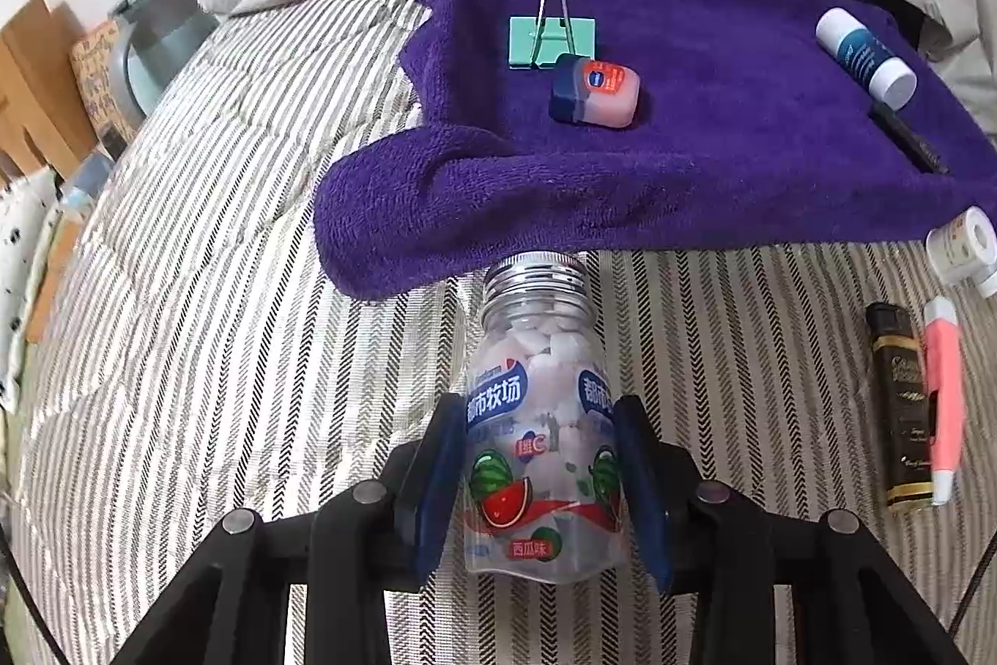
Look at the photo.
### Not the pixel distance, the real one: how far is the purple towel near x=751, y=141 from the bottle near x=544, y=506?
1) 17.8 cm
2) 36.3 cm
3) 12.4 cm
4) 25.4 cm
1) 17.8 cm

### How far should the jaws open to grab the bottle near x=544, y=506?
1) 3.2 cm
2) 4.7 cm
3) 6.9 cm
1) 3.2 cm

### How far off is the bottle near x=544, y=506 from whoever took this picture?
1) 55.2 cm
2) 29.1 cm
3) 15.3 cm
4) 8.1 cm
4) 8.1 cm

